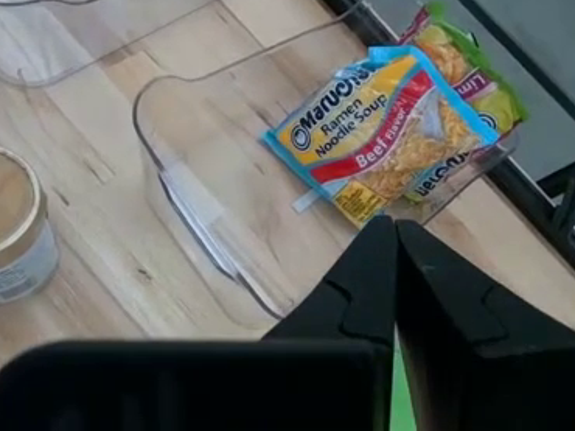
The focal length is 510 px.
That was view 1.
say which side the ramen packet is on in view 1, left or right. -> right
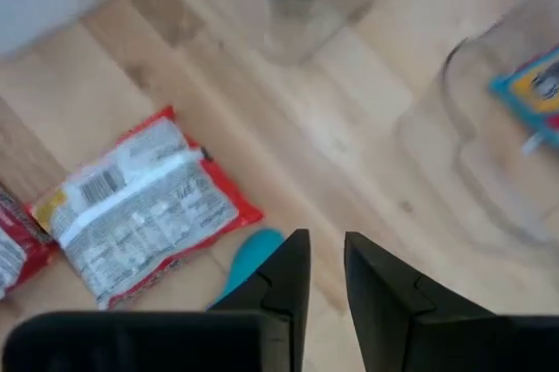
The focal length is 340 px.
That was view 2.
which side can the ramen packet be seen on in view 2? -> left
